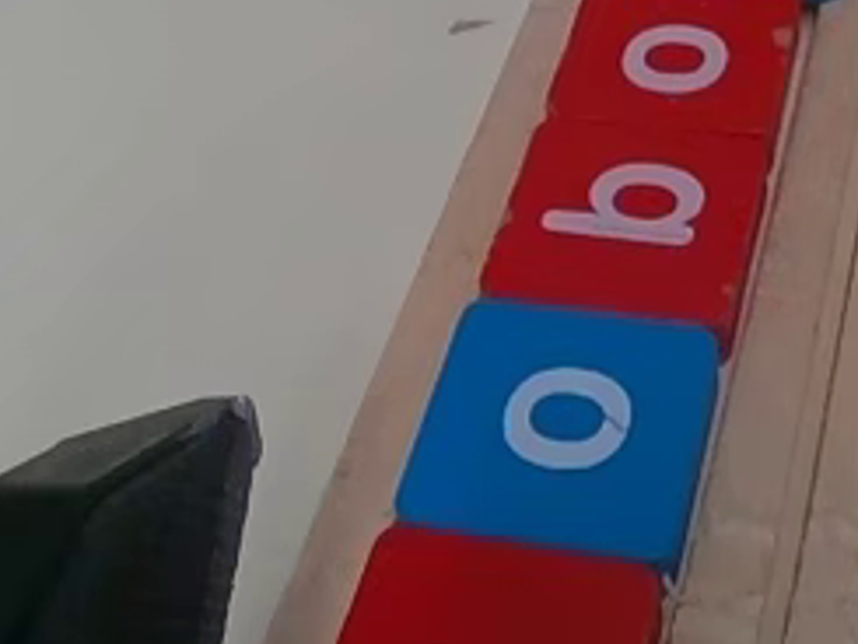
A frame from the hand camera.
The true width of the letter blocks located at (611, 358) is 28 mm.
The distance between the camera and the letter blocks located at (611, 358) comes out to 139 mm.
